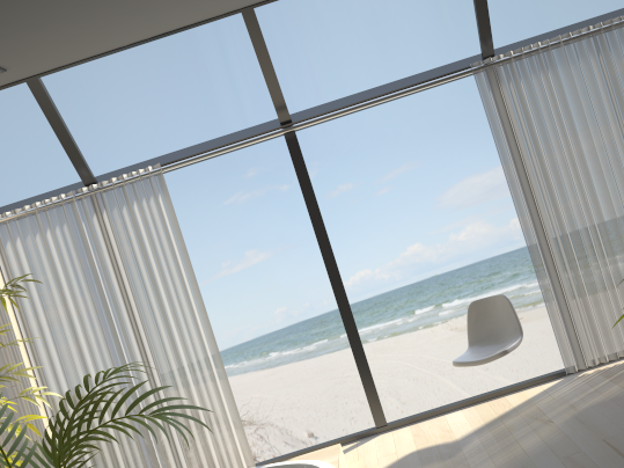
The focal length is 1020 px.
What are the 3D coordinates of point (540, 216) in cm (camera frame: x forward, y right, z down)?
(650, 145, -11)

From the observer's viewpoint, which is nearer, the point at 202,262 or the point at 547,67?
the point at 547,67

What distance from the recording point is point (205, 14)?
19.3 feet

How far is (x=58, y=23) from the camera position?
5.14 meters

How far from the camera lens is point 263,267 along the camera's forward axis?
1686cm

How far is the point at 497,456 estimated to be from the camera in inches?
206

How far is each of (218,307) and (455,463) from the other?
38.0 ft

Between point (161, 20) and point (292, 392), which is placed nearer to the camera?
point (161, 20)

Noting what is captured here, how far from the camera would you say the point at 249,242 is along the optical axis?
16.8m

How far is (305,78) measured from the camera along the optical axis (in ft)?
55.5

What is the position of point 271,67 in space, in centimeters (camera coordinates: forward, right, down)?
(635, -25, -103)

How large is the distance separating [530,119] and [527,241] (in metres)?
0.77

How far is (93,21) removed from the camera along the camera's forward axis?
530 centimetres

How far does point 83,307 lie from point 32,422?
79 centimetres

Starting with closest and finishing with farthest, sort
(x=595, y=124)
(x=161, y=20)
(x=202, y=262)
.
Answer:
(x=161, y=20) → (x=595, y=124) → (x=202, y=262)

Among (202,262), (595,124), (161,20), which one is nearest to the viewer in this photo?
(161,20)

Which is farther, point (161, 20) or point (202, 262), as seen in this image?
point (202, 262)

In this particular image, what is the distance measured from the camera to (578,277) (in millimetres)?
6500

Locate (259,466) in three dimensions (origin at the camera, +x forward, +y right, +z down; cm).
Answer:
(605, -31, 137)

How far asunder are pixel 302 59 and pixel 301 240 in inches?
117

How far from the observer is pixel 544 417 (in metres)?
5.72

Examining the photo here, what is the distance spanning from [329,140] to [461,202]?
2.39 m

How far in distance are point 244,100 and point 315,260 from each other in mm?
2877
